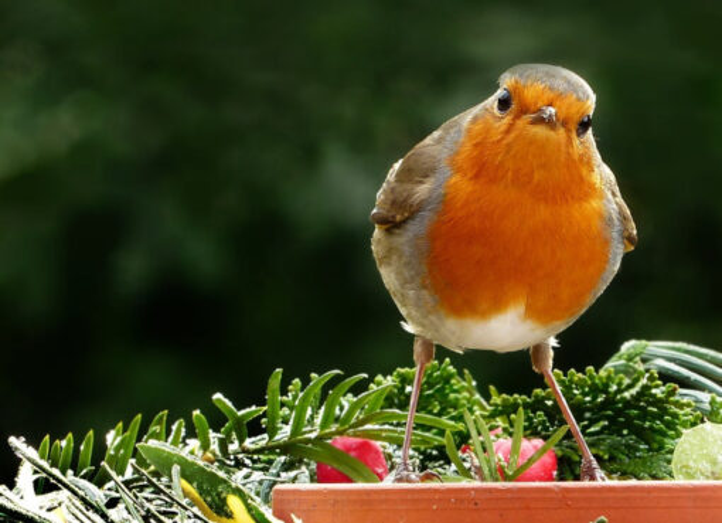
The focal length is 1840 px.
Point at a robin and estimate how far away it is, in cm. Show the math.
Location: (501, 228)
Endpoints: (416, 478), (547, 67)
Size in pixels = √((547 − 416)² + (478 − 67)²) = 431 px
Actual size ≈ 11.5 cm
Distance from the camera = focal length × actual size / size in pixels = 1840 × 11.5 / 431 = 49.1 cm
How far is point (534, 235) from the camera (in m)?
0.479
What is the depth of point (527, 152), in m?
0.483
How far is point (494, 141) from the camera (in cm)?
49.3
